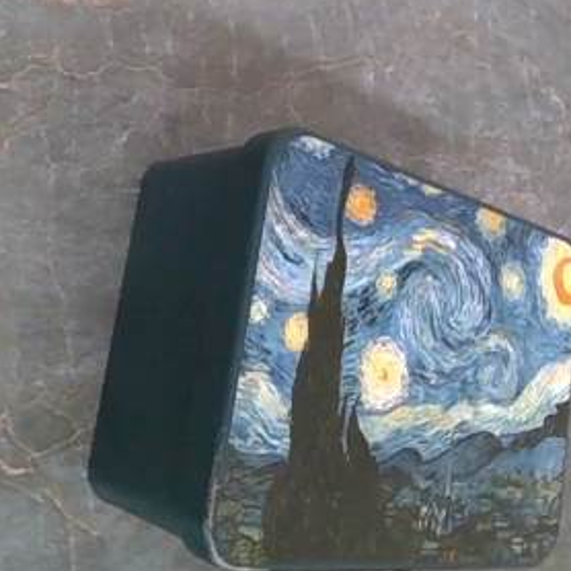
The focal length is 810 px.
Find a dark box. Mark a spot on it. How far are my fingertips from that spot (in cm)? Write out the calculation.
Where the fingertips would meet: pixel (228, 520), depth ≈ 9.4 cm
Dark box: pixel (344, 348), depth ≈ 24.9 cm
Forward = object depth - fingertip depth = 24.9 - 9.4 = 15.5 cm
Right of the fingertips ≈ 3.8 cm
Down from the fingertips ≈ 0.4 cm
Total distance = √(forward² + right² + down²) = √(15.5² + 3.8² + 0.4²) = 16.0 cm
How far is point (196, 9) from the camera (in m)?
0.314
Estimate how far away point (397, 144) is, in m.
0.381
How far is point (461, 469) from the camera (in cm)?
28.0
